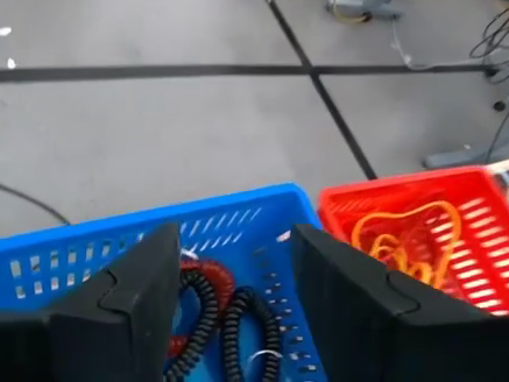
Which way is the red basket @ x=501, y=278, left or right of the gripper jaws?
right
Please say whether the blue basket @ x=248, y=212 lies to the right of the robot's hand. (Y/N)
Y
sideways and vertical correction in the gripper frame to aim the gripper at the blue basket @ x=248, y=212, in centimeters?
right: 1.2 cm; down: 2.7 cm
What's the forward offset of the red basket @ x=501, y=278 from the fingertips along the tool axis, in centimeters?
11.3 cm
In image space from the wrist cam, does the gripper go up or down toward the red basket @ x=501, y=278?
down
